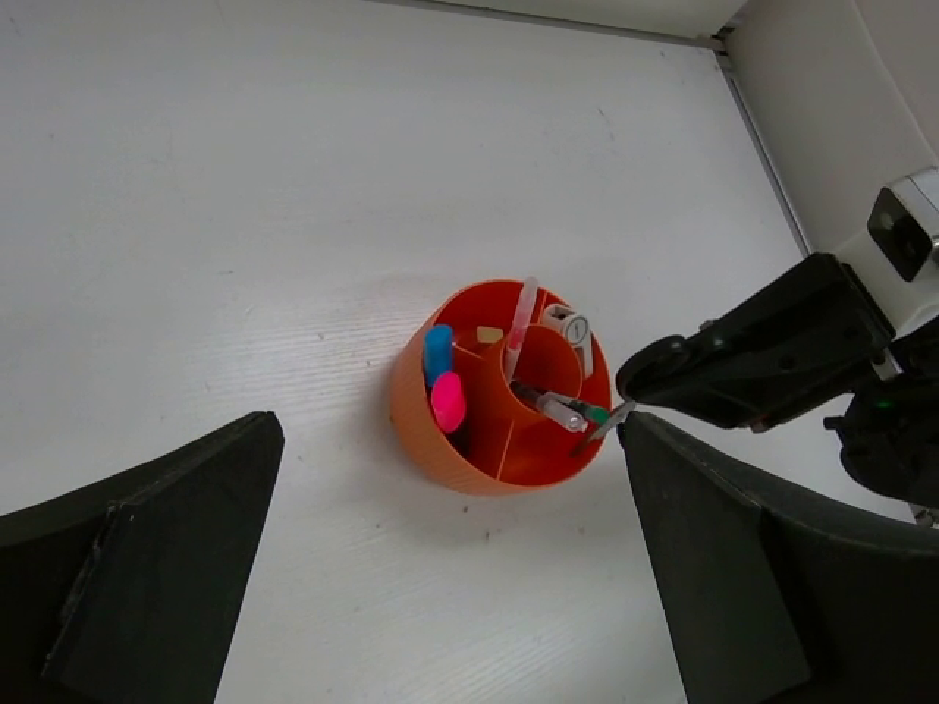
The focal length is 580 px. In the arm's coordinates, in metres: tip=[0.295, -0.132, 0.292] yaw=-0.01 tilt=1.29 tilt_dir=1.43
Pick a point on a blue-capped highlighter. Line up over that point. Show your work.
Blue-capped highlighter: pixel (437, 343)
Where the gripper would land: (293, 522)
Offset right in the image ~ 0.059 m
Offset up in the image ~ 0.098 m
Image right, in the arm's axes = (cos(yaw), sin(yaw)) = (cos(-0.01), sin(-0.01)) = (1.000, -0.010)
Image up, in the arm's axes = (-sin(yaw), cos(yaw)) = (0.010, 1.000)
Move = offset right * image right + offset up * image up = 0.059 * (1.000, -0.010) + 0.098 * (0.010, 1.000) = (0.060, 0.097) m
New position = tip + move = (0.295, -0.132) + (0.060, 0.097) = (0.355, -0.035) m
Distance to move = sqrt(0.060**2 + 0.097**2) = 0.114 m
Lined up to begin with (within 0.02 m)? 0.114 >= 0.02, so no
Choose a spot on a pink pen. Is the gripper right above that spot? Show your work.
Pink pen: pixel (530, 289)
Where the gripper would land: (293, 522)
Offset right in the image ~ 0.099 m
Offset up in the image ~ 0.121 m
Image right, in the arm's axes = (cos(yaw), sin(yaw)) = (cos(-0.01), sin(-0.01)) = (1.000, -0.010)
Image up, in the arm's axes = (-sin(yaw), cos(yaw)) = (0.010, 1.000)
Move = offset right * image right + offset up * image up = 0.099 * (1.000, -0.010) + 0.121 * (0.010, 1.000) = (0.100, 0.120) m
New position = tip + move = (0.295, -0.132) + (0.100, 0.120) = (0.395, -0.012) m
Distance to move = sqrt(0.100**2 + 0.120**2) = 0.156 m
Lined up (within 0.02 m)? 0.156 >= 0.02, so no
